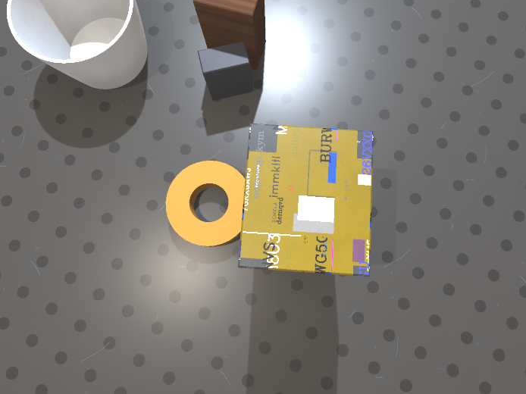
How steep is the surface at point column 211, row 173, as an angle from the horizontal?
0°
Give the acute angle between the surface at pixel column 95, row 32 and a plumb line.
90°
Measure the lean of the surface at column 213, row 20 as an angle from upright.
0°
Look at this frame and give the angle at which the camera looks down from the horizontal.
81°
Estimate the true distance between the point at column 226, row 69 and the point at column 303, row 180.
15.8 centimeters
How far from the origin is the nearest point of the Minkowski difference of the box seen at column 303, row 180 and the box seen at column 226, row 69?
8.4 centimeters
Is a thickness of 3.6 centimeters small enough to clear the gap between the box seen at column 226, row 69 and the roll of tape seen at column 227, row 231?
yes
